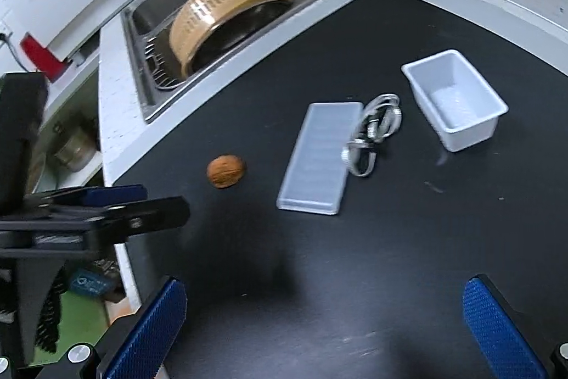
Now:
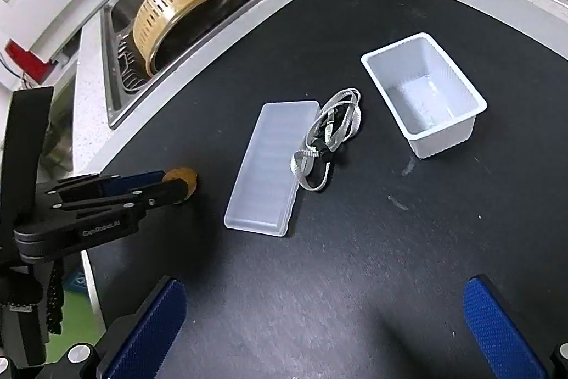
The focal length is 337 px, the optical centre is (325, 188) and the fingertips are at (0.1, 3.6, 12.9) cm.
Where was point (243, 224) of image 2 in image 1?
[297, 204]
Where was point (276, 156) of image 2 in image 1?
[325, 148]
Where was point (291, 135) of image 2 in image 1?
[338, 130]
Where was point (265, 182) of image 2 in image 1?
[316, 169]
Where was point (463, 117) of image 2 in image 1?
[487, 117]
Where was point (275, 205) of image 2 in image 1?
[327, 188]
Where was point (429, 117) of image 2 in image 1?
[460, 117]
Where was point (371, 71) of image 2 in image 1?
[411, 78]
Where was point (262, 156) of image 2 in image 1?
[311, 148]
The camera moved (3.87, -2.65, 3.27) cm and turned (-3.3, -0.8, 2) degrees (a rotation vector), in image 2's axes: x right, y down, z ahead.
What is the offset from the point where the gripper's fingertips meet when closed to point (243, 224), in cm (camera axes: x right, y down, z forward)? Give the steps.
Same point in image 1: (297, 204)
Lens distortion: small
With the camera's turn undone = (297, 204) rotated by (3.3, 0.8, -2) degrees = (302, 185)
Parallax in x = 302 - 243 = 59 px
Pixels from centre = 302 - 325 = -23 px
Depth = (focal length · move right - pixels from centre · move ahead) / parallax = (337 · 3.87 - (-23) · 3.27) / 59 = (1304.19 - (-75.21)) / 59 = 1379.4 / 59 = 23.4 cm
Right of the camera = (x - centre x) · depth / focal length = (243 - 325) · 23.4 / 337 = -5.7 cm
Down from the camera = (y - centre y) · depth / focal length = (224 - 188) · 23.4 / 337 = 2.5 cm
Offset = (right, down, depth) - fingertips = (-5.7, 2.5, 23.4) - (0.1, 3.6, 12.9) = (-5.8, -1.1, 10.5) cm
Would closing now pinch that exact spot? no
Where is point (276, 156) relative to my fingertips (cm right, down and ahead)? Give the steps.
Same point in image 1: (325, 148)
Lens distortion: small
With the camera's turn undone = (325, 148) rotated by (3.3, 0.8, -2) degrees = (328, 128)
Parallax in x = 328 - 276 = 52 px
Pixels from centre = 328 - 325 = 3 px
Depth = (focal length · move right - pixels from centre · move ahead) / parallax = (337 · 3.87 - 3 · 3.27) / 52 = (1304.19 - 9.81) / 52 = 1294.38 / 52 = 24.9 cm
Right of the camera = (x - centre x) · depth / focal length = (276 - 325) · 24.9 / 337 = -3.6 cm
Down from the camera = (y - centre y) · depth / focal length = (156 - 188) · 24.9 / 337 = -2.4 cm
Offset = (right, down, depth) - fingertips = (-3.6, -2.4, 24.9) - (0.1, 3.6, 12.9) = (-3.7, -6.0, 12.0) cm
Would closing now pinch that exact spot? no
